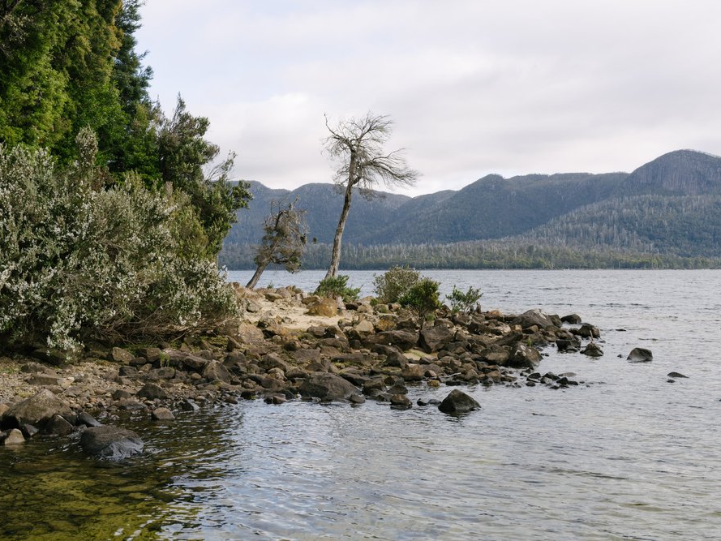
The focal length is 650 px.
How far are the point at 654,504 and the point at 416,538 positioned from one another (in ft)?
13.1

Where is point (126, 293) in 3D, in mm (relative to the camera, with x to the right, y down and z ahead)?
(-6493, 631, 17822)

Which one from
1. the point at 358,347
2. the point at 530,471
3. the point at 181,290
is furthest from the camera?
the point at 358,347

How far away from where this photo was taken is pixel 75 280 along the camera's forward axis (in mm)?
16595

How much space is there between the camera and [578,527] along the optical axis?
8.86 metres

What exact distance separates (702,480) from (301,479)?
6.79m

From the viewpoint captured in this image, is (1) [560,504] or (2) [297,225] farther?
(2) [297,225]

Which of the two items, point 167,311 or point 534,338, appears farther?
point 534,338

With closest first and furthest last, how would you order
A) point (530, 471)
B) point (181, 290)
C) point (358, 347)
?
point (530, 471) < point (181, 290) < point (358, 347)

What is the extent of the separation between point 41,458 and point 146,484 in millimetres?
2332

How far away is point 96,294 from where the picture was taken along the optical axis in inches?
673

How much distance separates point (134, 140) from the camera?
46.3 metres

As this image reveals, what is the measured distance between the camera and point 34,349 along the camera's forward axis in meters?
17.2

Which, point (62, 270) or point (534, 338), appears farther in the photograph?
point (534, 338)

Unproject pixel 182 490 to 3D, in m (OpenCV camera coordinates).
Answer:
(-2.73, 3.36, 9.83)

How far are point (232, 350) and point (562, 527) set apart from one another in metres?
14.6

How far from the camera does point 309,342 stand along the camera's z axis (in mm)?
24442

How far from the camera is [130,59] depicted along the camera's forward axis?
170 ft

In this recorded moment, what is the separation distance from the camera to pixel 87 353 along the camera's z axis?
1840 centimetres

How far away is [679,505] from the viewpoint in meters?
9.83

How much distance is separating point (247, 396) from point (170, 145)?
115ft

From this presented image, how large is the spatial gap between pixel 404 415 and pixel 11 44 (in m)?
26.1

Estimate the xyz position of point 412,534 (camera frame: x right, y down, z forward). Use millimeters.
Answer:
(677, 3446, 8481)
